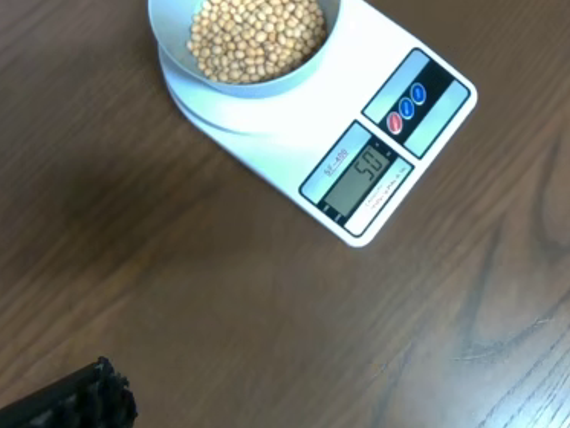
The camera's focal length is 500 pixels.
**Question:** Distance from camera to pixel (38, 419): does it exceed 5 inches? (yes/no)
**Answer:** no

**Question:** please estimate depth for pixel (60, 236)
**Answer:** 15.4 inches

**Question:** Please compute the straight-line distance between pixel (401, 220) and pixel (352, 0).
**Answer:** 6.7 inches

**Question:** Work out how far pixel (251, 84) is from the camera's viewpoint.
**Answer:** 13.3 inches

